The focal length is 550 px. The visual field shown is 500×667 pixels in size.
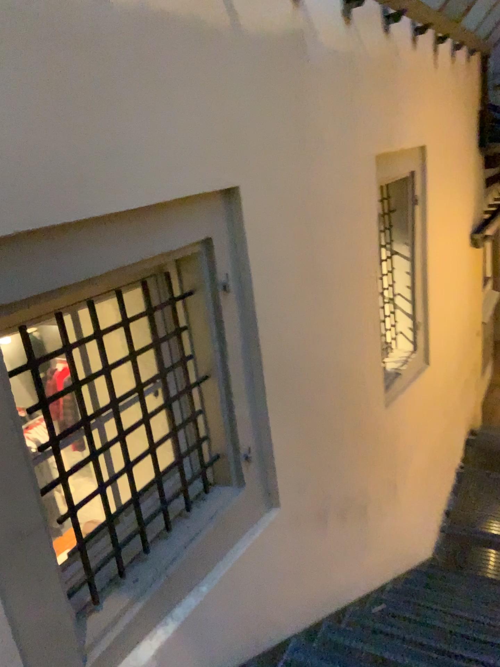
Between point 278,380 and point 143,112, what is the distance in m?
1.23

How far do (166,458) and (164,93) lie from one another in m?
1.29

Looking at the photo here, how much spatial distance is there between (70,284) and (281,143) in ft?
3.93

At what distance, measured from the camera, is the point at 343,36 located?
2.74 meters

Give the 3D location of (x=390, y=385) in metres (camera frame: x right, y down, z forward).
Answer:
(1.02, 0.43, 4.00)

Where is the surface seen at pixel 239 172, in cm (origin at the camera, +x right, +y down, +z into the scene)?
(-3, -55, 199)

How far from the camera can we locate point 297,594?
2.56 metres

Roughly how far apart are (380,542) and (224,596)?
6.62 ft

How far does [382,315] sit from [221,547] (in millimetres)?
2462

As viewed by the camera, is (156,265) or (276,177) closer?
(156,265)

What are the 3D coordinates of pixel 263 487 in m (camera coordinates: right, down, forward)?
(0.06, 0.68, 2.32)

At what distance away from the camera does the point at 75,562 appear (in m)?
1.69

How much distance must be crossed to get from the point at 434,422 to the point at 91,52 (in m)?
4.41

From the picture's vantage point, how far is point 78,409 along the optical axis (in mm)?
1594

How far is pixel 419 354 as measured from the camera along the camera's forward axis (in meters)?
4.45

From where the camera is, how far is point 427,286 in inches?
176

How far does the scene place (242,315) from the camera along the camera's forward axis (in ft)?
6.90

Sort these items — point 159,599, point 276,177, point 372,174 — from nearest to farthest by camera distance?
point 159,599
point 276,177
point 372,174

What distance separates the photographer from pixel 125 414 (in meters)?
2.06

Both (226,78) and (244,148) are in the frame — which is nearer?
(226,78)

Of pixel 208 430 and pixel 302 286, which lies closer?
pixel 208 430

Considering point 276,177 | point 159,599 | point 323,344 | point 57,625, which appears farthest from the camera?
point 323,344

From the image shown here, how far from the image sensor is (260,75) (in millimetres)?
2080
